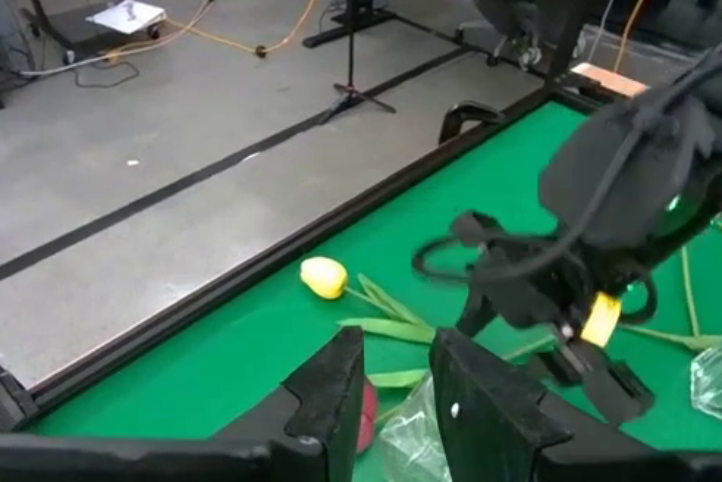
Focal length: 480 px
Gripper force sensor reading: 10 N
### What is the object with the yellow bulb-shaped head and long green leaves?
A yellow tulip

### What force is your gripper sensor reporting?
10 N

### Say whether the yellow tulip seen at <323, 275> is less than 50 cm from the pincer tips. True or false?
True

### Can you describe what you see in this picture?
Robot grippers reach over a green surface with flowers and clear glass-like objects on it, beside a grey floor with cables and stands.

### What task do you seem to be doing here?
It looks like I'm handling flowers, perhaps to arrange them in a clear vase.

